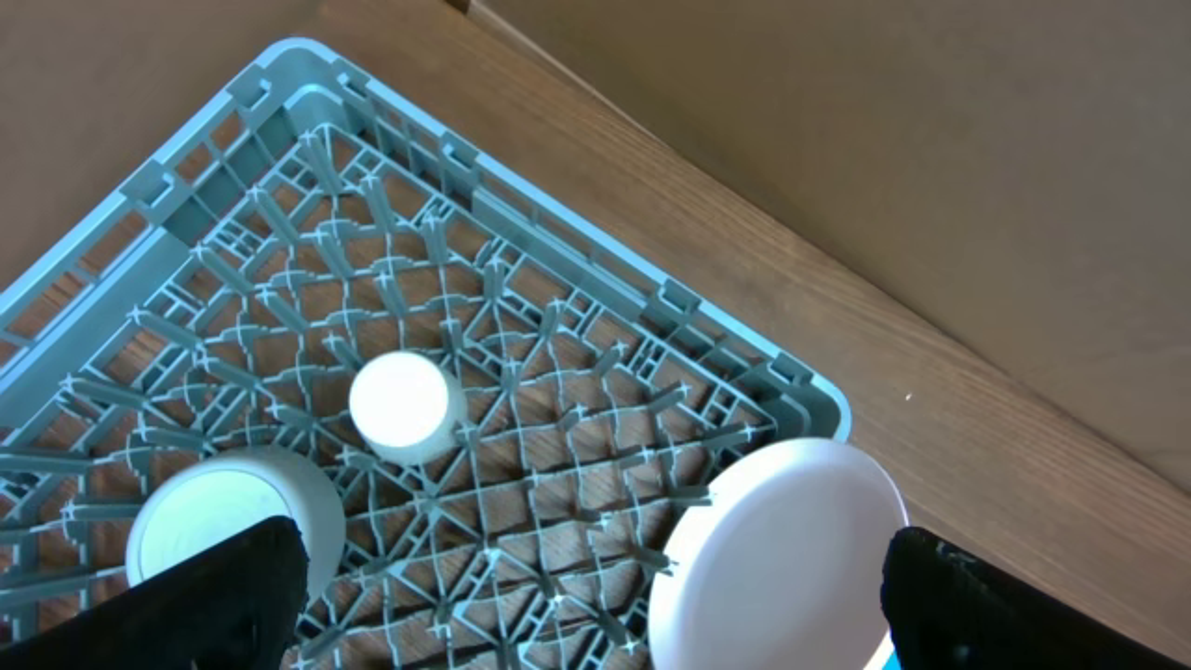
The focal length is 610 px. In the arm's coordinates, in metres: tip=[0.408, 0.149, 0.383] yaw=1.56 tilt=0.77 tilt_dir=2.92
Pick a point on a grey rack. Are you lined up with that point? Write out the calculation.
Grey rack: at (557, 335)
Where the gripper would land, going straight down: (493, 522)
Offset right in the picture ≈ 0.043 m
Offset up in the picture ≈ 0.147 m
Picture right, in the arm's axes = (cos(yaw), sin(yaw)) = (cos(1.56), sin(1.56)) = (0.011, 1.000)
Picture up, in the arm's axes = (-sin(yaw), cos(yaw)) = (-1.000, 0.011)
Move = offset right * picture right + offset up * picture up = 0.043 * (0.011, 1.000) + 0.147 * (-1.000, 0.011) = (-0.147, 0.045) m
Goal = tip + move = (0.408, 0.149) + (-0.147, 0.045) = (0.261, 0.194) m
Distance to move = sqrt((-0.147)^2 + 0.045^2) = 0.154 m
Lined up (within 0.02 m)? 0.154 >= 0.02, so no
